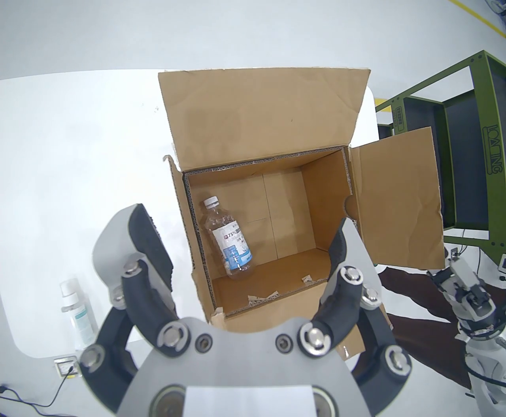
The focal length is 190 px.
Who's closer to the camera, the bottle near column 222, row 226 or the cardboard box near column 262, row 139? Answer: The cardboard box
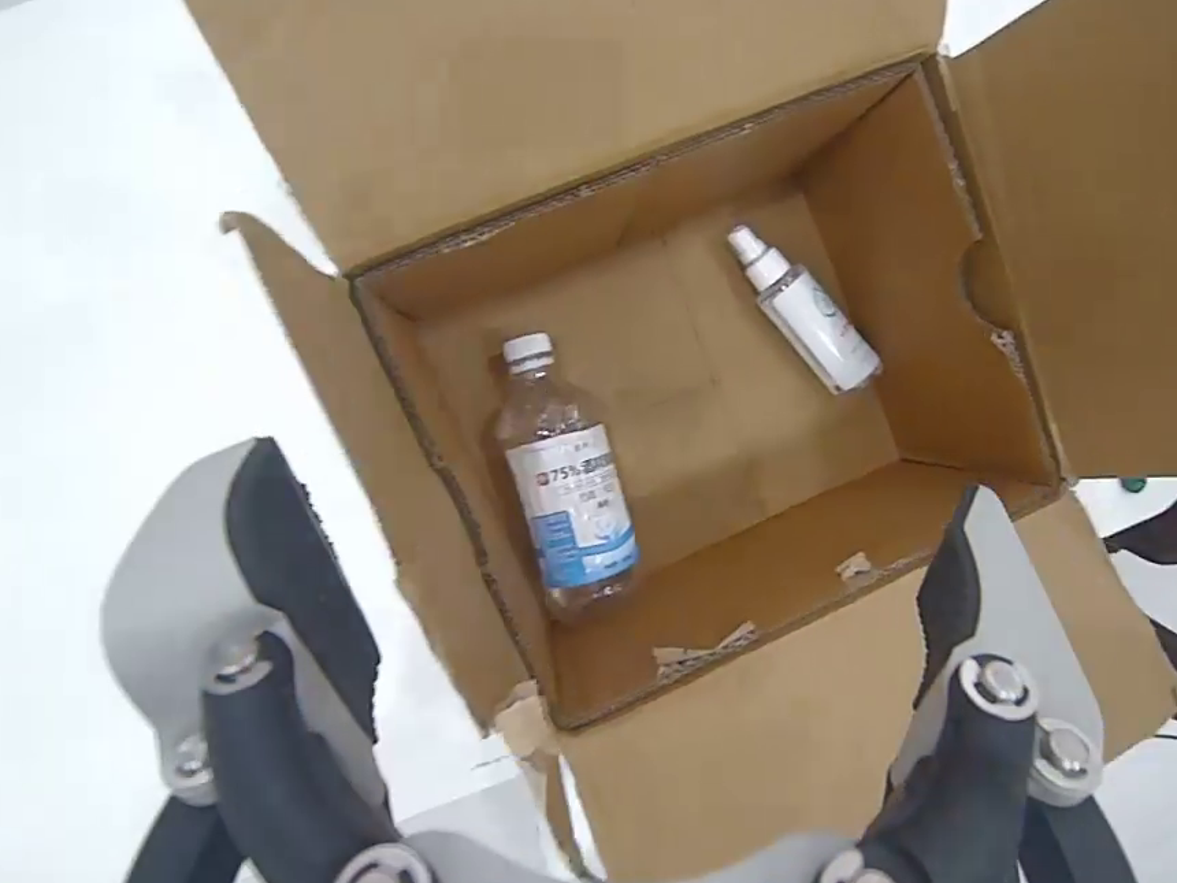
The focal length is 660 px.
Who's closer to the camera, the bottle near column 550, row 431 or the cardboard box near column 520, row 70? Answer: The cardboard box
